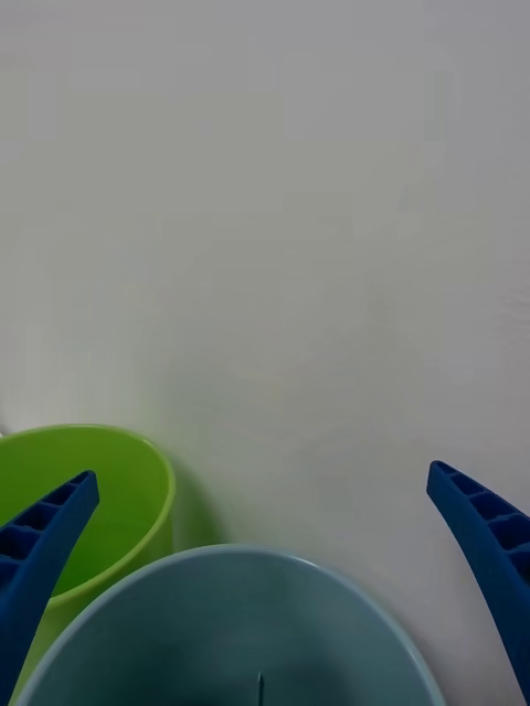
Prompt: What's the depth to the spot at x=329, y=145?
a: 0.174 meters
b: 0.095 meters
Response: a: 0.174 meters

Prompt: Can you see whether the spot at x=40, y=31 or the spot at x=23, y=153 is farther from the camera?
a: the spot at x=40, y=31
b: the spot at x=23, y=153
Response: b: the spot at x=23, y=153

Prompt: For this photo, is the spot at x=168, y=313 or the spot at x=70, y=307 closer to the camera?
a: the spot at x=168, y=313
b: the spot at x=70, y=307
Response: a: the spot at x=168, y=313

Prompt: Estimate the distance from the camera to the spot at x=77, y=307.
a: 0.789 meters
b: 0.381 meters
c: 1.634 meters
Response: b: 0.381 meters

Prompt: depth from camera for the spot at x=271, y=610
a: 0.651 meters
b: 1.073 meters
c: 0.394 meters
d: 0.239 meters
Response: d: 0.239 meters

Prompt: How far from the spot at x=168, y=313 is the spot at x=77, y=307?
a: 0.075 meters
b: 0.138 meters
Response: b: 0.138 meters

